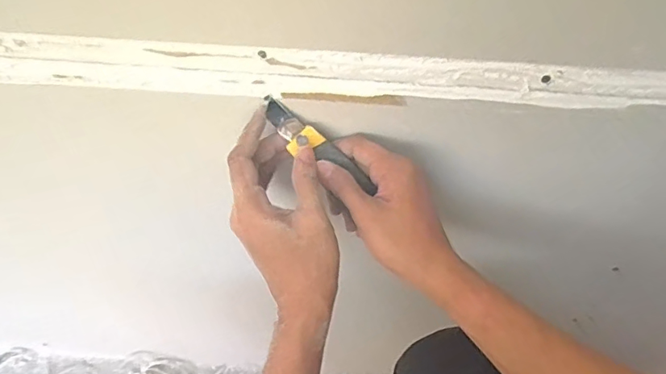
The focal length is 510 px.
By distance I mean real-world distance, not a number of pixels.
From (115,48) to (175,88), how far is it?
0.055 meters

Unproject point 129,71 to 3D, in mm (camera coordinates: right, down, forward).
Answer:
(-171, -97, 424)

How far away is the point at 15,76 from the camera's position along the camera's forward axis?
0.428m

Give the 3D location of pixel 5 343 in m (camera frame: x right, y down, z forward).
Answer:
(-0.540, 0.258, 0.833)

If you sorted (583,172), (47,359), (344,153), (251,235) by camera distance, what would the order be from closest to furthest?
(251,235), (344,153), (583,172), (47,359)

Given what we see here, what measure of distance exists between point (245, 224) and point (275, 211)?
0.026 meters

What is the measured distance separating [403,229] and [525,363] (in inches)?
5.30

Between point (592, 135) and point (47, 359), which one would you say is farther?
point (47, 359)

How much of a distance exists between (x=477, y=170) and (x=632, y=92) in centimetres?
15.1

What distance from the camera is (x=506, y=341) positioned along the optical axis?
15.17 inches

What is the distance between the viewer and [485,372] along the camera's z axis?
1.347 feet

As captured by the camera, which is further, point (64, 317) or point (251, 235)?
point (64, 317)

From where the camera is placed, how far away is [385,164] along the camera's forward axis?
0.432m

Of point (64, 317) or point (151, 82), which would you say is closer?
point (151, 82)

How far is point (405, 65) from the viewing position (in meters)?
0.408

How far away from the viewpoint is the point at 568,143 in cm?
47.8

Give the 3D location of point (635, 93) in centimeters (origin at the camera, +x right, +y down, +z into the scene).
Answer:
(24.8, -7.6, 41.5)

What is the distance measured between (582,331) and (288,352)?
1.594 feet

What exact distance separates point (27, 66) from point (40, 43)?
0.027 meters

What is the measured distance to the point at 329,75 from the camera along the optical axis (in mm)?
417

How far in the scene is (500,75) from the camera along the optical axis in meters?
0.409

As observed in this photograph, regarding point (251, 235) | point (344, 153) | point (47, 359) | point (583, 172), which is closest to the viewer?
point (251, 235)

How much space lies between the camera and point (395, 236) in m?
0.410
